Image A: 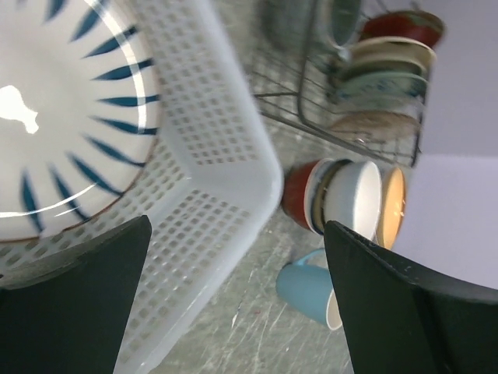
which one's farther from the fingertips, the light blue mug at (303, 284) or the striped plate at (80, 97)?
The light blue mug.
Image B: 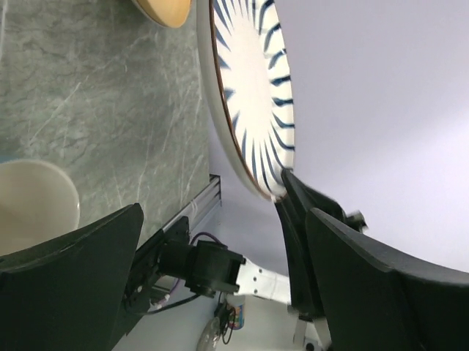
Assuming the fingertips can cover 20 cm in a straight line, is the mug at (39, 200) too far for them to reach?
Nope.
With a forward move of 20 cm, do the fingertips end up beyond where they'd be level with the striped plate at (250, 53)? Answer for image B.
Yep.
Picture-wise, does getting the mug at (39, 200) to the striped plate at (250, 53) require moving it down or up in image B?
Up.
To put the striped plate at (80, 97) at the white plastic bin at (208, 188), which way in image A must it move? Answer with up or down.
Down.
